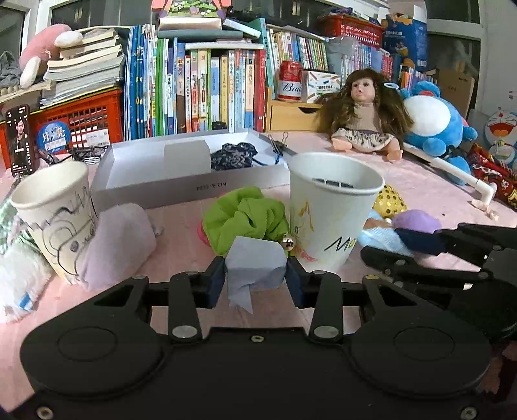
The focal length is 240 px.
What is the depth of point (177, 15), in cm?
47.3
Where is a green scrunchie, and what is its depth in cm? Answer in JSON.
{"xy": [246, 217], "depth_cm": 18.5}
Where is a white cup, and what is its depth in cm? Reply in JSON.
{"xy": [333, 207], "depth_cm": 15.7}
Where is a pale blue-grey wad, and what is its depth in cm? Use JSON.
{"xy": [255, 262], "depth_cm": 14.4}
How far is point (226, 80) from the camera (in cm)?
57.2
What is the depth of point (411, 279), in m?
0.13
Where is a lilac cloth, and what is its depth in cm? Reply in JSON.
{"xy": [118, 239], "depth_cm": 16.0}
